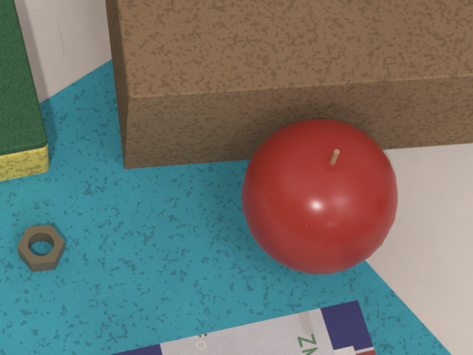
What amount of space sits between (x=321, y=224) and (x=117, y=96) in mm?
137

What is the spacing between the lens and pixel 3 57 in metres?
0.579

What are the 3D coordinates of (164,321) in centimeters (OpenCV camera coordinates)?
(-3.4, 6.8, 56.0)

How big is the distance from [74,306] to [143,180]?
0.075 meters

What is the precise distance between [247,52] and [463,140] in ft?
0.457

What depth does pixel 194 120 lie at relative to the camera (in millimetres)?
559

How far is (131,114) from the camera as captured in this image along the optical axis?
54.6 centimetres

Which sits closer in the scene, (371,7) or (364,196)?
(364,196)

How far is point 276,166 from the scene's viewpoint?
0.535 m

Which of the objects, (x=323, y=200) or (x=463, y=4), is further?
(x=463, y=4)

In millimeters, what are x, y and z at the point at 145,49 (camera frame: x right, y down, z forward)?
(-42, -59, 545)

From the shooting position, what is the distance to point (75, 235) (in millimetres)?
575

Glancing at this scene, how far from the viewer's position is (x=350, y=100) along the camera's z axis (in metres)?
0.564

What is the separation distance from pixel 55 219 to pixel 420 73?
19.0 cm

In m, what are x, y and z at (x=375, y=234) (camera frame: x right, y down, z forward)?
(0.063, 0.026, 0.539)

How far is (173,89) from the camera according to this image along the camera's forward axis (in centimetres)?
53.7

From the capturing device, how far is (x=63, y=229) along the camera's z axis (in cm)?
57.6

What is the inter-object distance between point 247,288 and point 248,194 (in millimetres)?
52

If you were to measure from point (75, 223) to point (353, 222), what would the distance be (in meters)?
0.140

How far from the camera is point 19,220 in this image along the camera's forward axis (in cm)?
57.5
